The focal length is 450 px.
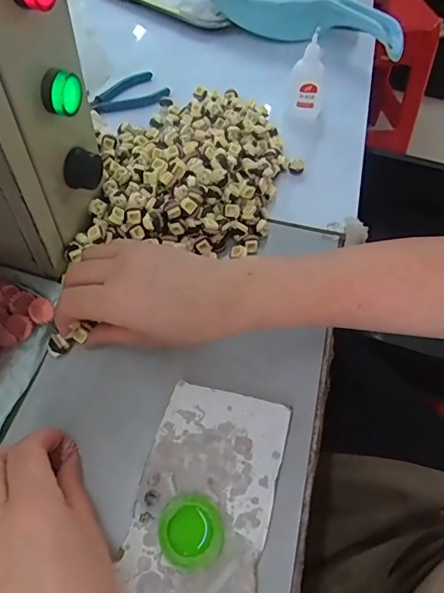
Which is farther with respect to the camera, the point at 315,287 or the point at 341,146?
the point at 341,146

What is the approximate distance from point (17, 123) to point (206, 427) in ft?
0.760

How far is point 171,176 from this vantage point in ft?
1.302

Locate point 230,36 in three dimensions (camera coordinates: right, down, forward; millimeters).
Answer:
(11, -353, 605)

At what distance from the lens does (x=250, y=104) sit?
1.645ft

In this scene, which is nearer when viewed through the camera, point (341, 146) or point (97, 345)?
point (97, 345)

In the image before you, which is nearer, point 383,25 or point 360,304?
point 360,304

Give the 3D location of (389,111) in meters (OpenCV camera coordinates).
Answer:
(0.579, -0.642, 1.561)

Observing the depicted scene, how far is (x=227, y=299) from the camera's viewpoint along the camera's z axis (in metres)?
0.292

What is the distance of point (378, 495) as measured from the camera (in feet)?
1.531

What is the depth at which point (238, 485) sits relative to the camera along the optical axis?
0.972ft

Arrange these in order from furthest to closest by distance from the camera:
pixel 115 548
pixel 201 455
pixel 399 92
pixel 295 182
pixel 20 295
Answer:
pixel 399 92
pixel 295 182
pixel 20 295
pixel 201 455
pixel 115 548

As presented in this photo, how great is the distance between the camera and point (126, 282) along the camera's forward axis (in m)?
0.291

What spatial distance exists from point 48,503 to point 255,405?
0.478ft

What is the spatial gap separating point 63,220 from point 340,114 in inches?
13.11

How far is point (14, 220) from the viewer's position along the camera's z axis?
31.4 centimetres

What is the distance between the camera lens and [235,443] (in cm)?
31.0

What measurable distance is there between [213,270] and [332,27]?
17.62 inches

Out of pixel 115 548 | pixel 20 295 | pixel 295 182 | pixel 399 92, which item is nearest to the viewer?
pixel 115 548

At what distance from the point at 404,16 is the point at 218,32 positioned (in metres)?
1.122

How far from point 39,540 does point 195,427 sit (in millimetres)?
120

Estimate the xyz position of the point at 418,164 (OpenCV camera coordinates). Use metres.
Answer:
(0.354, -0.239, 0.819)

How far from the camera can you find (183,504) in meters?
0.284
